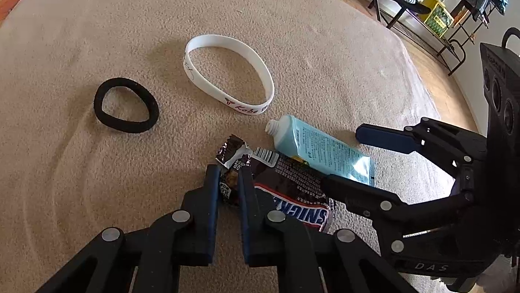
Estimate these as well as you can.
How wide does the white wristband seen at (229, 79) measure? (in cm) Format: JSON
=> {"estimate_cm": 7.2}
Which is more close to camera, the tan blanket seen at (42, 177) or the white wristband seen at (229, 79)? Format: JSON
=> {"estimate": "tan blanket"}
